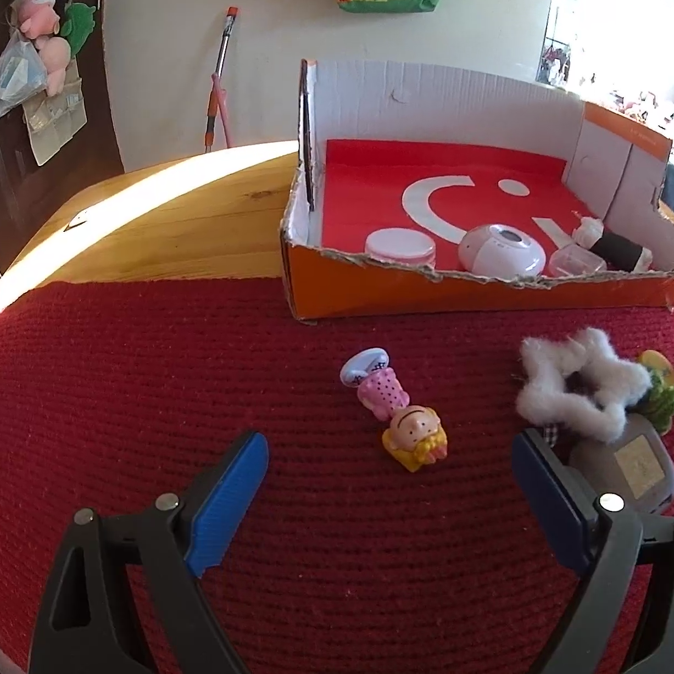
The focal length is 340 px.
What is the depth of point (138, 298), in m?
0.168
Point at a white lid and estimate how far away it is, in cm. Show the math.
Location: (399, 246)
Opposite edges: (365, 241), (435, 250)
Size in pixels = √((435 - 365)² + (250 - 241)²) = 71 px
Physical size ≈ 3.8 cm
Distance from the camera = focal length · physical size / size in pixels = 340 · 3.8 / 71 = 18.2 cm
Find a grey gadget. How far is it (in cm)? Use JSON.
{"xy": [633, 466], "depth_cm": 10.1}
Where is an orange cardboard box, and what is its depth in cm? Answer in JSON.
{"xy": [487, 295], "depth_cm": 15.3}
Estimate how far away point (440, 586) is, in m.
0.092
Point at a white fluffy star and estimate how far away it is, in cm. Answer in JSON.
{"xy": [580, 386], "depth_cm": 13.5}
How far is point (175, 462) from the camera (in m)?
0.112
